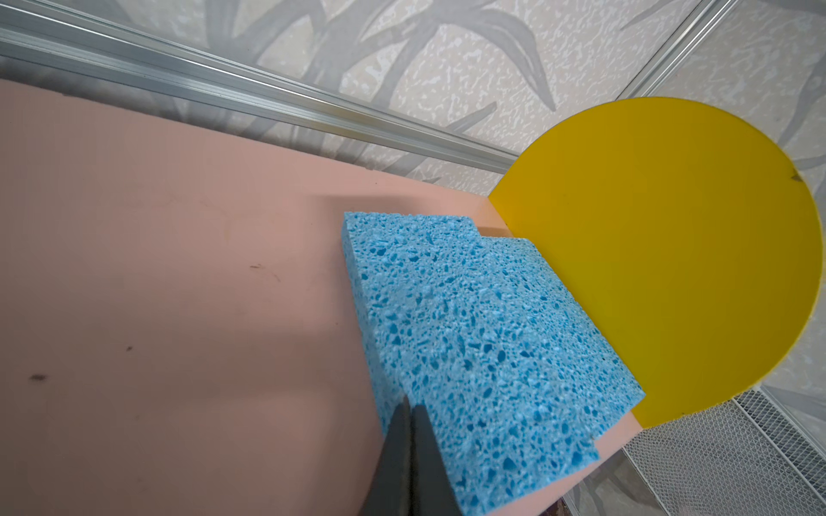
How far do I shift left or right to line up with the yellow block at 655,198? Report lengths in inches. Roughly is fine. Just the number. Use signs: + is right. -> 6
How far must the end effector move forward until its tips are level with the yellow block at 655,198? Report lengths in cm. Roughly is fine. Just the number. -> 11
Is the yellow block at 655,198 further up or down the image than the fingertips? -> up
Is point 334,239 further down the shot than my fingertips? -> no
